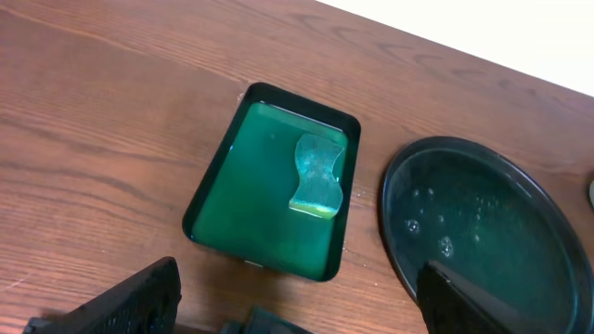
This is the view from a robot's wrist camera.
> Is the gap between the fingertips and the green sponge smaller than 6 inches?
no
> What's the approach-axis offset to the green rectangular tray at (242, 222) from the fingertips? A rough figure will do.
around 10 inches
> Could you tell me how far to the left or right the green rectangular tray is from the fingers? A rough figure will do.
3 inches left
